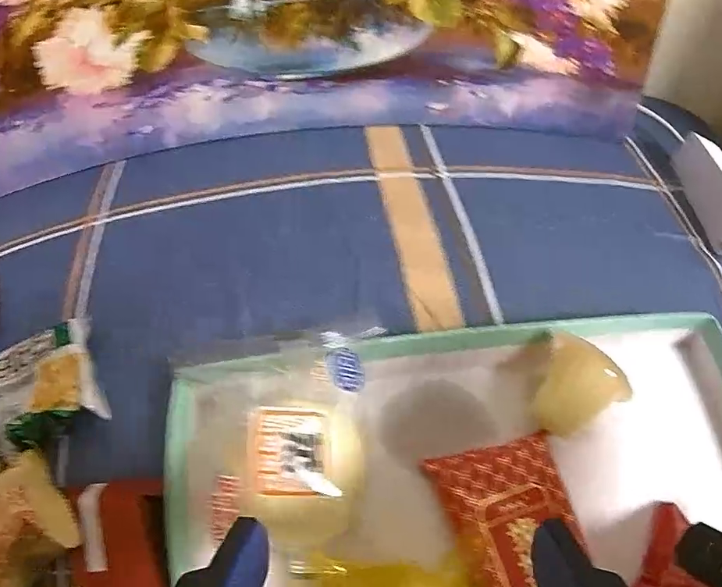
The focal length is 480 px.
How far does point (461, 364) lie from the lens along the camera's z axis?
0.736 ft

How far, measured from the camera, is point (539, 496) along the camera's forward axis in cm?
17.8

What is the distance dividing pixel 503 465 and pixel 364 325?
10.0 cm

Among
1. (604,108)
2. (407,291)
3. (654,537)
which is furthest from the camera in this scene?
(604,108)

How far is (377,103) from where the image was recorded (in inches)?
13.58

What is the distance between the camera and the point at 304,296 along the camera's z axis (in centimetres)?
25.6

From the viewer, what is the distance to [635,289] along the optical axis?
0.893 feet

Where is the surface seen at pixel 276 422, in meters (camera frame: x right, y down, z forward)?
(-0.029, 0.043, 0.155)

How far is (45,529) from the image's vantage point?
14.1 centimetres

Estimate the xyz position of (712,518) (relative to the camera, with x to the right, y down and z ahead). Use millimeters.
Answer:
(185, 108, 180)

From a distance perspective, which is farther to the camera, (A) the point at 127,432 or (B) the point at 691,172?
(B) the point at 691,172

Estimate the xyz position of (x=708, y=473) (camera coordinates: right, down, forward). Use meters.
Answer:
(0.189, 0.088, 0.196)

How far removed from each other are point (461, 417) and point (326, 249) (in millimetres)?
124

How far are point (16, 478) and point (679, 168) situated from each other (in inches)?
20.26

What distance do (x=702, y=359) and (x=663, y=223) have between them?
13.0cm

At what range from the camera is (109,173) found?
327mm

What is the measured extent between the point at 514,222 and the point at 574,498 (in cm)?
17.8

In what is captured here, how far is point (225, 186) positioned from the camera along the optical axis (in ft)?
1.021

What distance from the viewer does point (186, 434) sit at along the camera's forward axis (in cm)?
17.5

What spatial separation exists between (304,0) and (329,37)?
34 millimetres

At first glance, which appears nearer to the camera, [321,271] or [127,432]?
[127,432]

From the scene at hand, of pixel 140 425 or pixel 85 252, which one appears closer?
pixel 140 425

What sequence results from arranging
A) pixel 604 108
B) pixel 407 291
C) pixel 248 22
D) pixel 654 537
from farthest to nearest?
pixel 604 108, pixel 248 22, pixel 407 291, pixel 654 537
